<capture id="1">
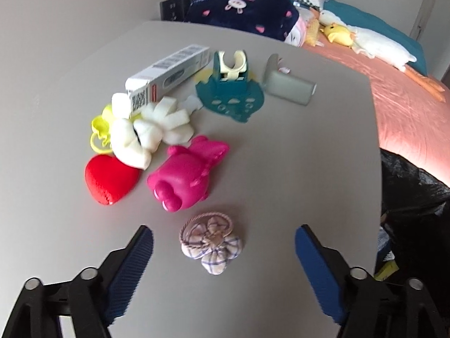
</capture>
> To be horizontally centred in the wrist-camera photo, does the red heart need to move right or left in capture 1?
right
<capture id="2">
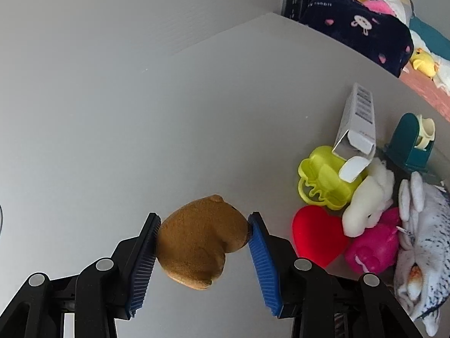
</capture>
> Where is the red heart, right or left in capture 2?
right
